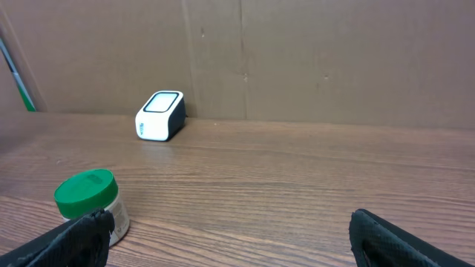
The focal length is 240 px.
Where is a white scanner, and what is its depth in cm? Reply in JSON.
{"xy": [160, 115], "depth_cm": 55.5}
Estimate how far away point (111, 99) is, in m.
0.76
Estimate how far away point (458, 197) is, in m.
0.35
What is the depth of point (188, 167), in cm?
46.5
